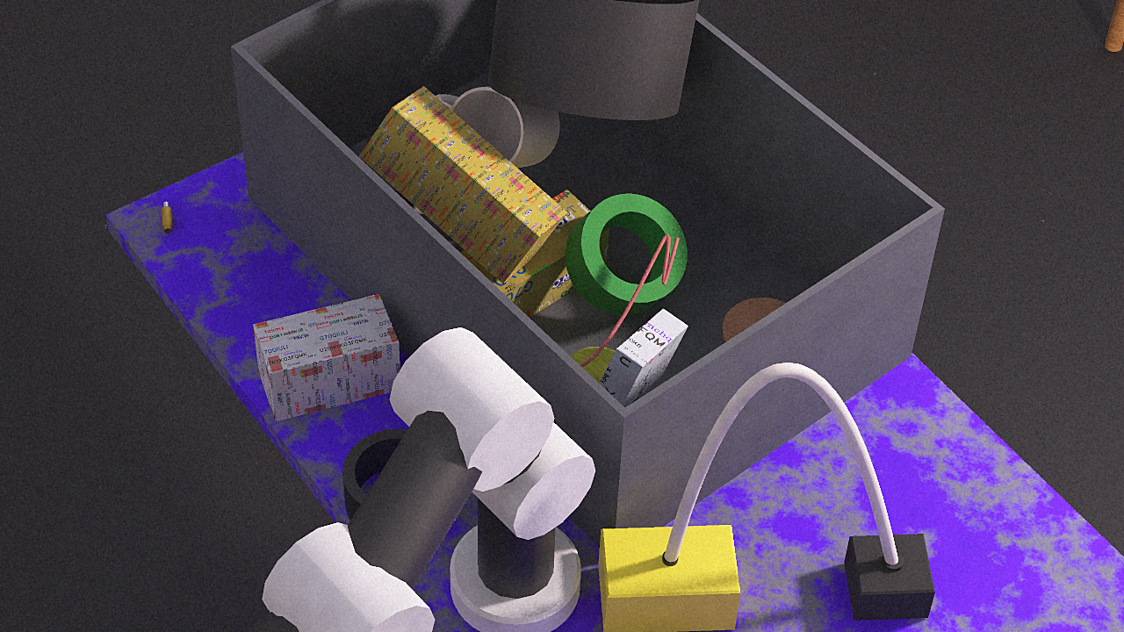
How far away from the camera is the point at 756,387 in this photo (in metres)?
1.843

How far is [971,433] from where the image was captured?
220.2 cm

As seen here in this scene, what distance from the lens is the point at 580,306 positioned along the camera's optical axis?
7.519ft

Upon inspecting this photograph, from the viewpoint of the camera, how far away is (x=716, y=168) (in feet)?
7.771

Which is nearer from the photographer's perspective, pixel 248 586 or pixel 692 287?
pixel 692 287

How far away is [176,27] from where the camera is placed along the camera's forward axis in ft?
11.632

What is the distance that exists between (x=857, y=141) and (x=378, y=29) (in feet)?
1.746

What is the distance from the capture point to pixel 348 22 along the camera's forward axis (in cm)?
230.0

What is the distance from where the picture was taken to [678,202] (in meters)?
2.392

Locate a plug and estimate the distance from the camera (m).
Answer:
(167,218), 2.344 m

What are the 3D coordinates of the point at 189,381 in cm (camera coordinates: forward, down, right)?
(307.9, 9.1, -51.6)

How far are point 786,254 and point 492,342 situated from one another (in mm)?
418

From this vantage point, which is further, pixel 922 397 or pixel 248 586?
pixel 248 586

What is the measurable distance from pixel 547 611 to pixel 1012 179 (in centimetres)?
160.3

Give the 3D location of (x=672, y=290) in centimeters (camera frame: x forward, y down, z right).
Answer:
(222.6, -2.6, 11.0)

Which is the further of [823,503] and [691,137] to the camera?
[691,137]

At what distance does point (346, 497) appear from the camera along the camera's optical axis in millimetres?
2094

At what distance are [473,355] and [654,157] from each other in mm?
696
